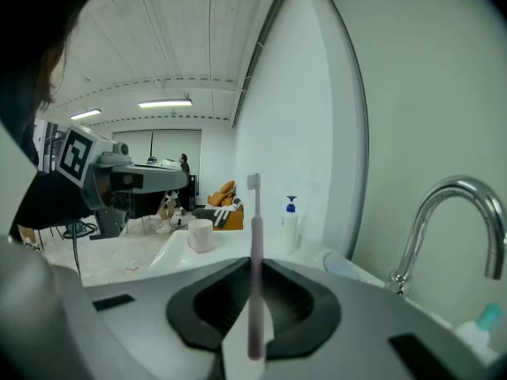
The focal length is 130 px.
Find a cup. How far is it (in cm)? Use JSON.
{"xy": [199, 234], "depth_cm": 39.4}
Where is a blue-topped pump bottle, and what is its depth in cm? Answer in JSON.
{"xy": [289, 221], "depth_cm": 42.8}
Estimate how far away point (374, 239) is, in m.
0.348
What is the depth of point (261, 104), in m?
1.214
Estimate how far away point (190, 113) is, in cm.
337.2
